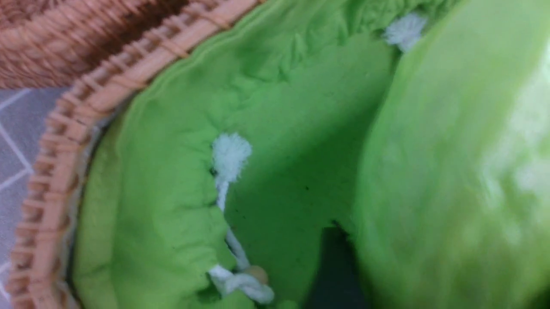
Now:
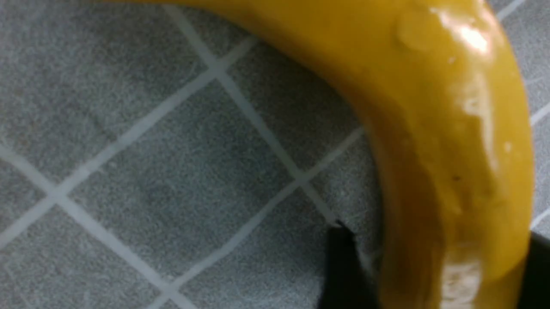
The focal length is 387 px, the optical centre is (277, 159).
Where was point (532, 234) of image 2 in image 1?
on the gripper
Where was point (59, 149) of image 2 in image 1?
out of view
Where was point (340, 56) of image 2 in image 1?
out of view
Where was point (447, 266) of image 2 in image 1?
out of view
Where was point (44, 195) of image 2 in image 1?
out of view
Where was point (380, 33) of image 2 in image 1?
out of view
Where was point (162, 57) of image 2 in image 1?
out of view
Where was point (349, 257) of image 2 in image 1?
on the gripper
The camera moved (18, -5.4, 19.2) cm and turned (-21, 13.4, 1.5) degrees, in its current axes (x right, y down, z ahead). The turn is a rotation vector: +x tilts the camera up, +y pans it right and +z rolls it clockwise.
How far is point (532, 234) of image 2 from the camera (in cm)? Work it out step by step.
In image 1: it moves with the camera, so can't triangulate
Depth by eye: about 10.8 cm
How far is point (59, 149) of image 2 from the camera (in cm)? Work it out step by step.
In image 1: out of view, so can't triangulate
Depth by eye: about 9.7 cm
